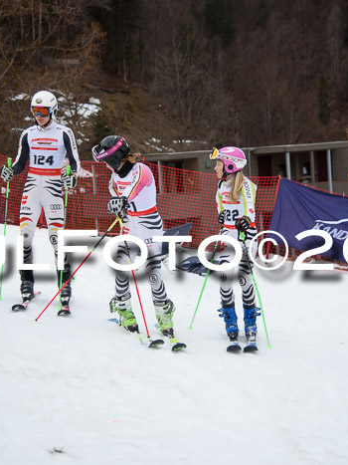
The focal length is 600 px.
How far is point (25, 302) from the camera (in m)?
7.180
